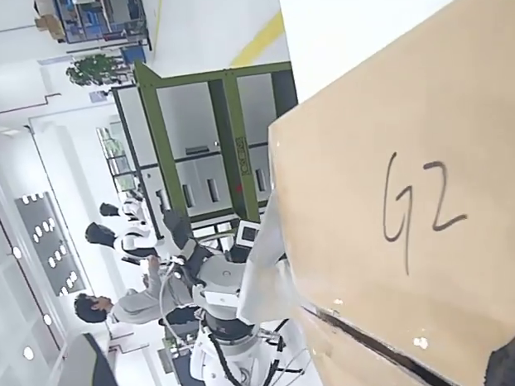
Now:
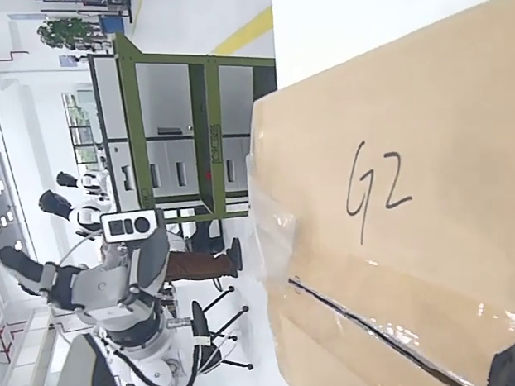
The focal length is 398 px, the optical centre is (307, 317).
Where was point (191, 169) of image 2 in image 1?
[222, 183]
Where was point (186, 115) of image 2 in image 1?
[211, 131]
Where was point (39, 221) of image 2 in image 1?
[89, 252]
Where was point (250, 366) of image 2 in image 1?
[301, 371]
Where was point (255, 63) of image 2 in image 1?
[272, 69]
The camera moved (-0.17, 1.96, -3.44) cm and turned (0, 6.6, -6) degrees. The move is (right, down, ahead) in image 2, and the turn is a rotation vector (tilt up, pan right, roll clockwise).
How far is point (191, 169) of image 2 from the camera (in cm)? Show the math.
In image 1: (222, 183)
Lens distortion: small
With the camera's turn undone = (222, 183) rotated by (0, -6.6, 6) degrees = (188, 168)
Shift in x = 188 - 191 = -3 px, too small to triangulate
Estimated depth ~ 194.7 cm
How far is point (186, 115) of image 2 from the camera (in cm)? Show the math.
In image 1: (211, 131)
Lens distortion: too large to triangulate
Estimated depth ~ 178.7 cm
